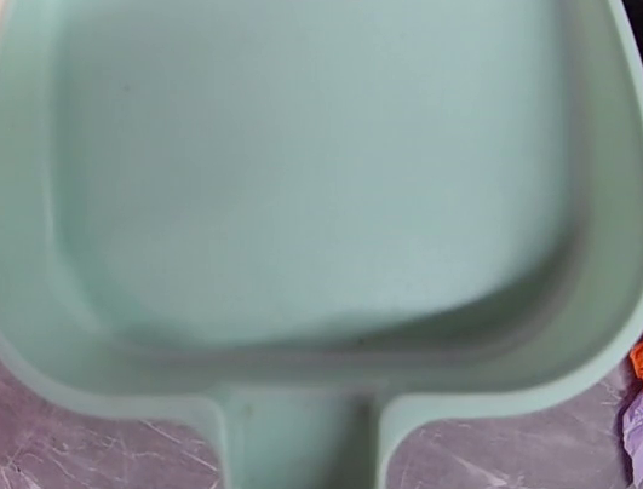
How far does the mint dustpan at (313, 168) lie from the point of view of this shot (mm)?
around 108 mm
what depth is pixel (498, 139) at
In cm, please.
around 10.4 cm
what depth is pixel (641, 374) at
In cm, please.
around 33.3 cm
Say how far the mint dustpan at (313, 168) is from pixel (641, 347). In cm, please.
around 36.2 cm
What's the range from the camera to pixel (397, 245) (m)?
around 0.107 m
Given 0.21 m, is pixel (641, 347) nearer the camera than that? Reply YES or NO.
NO
